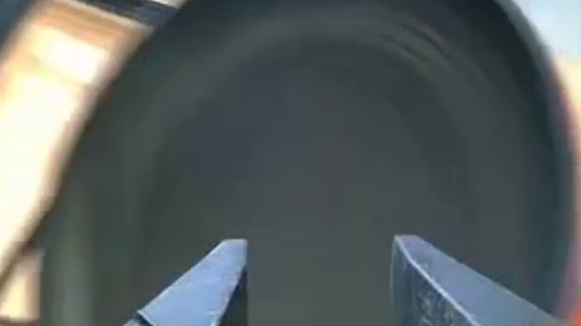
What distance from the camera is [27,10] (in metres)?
0.676

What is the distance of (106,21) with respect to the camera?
60.5 cm

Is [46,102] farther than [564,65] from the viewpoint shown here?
Yes

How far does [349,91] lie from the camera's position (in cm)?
20.6

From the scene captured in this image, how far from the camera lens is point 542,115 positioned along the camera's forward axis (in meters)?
0.154

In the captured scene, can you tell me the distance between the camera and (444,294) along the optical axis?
0.080 meters

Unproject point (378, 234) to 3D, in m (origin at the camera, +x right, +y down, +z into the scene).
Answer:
(0.026, 0.022, 0.187)

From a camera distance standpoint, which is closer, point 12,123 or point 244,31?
point 244,31

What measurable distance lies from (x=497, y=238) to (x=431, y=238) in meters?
0.021

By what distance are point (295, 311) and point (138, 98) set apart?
0.111m

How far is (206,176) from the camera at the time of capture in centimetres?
23.7

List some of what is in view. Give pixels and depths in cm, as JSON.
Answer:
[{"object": "black plate", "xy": [306, 159], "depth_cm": 21.1}]

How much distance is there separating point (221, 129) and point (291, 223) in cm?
5.2

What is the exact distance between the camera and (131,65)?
24.5 cm

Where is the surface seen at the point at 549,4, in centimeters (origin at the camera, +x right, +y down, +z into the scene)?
(56.1, -34.4, 134.6)

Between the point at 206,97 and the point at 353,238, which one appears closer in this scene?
the point at 353,238

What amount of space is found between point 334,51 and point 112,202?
0.359 ft

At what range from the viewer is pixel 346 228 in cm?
19.4
